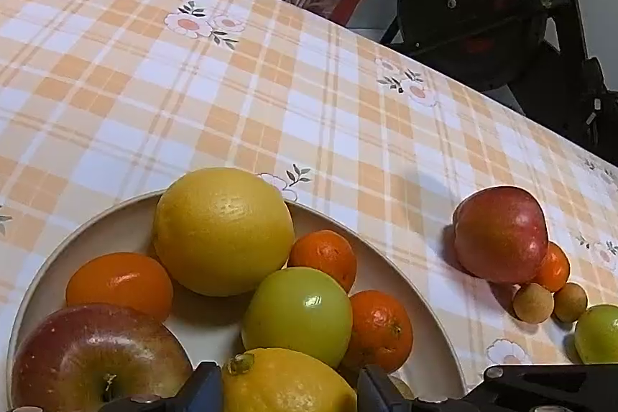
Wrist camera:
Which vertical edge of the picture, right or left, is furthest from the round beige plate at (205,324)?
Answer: right
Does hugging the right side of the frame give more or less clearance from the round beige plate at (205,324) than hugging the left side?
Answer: more
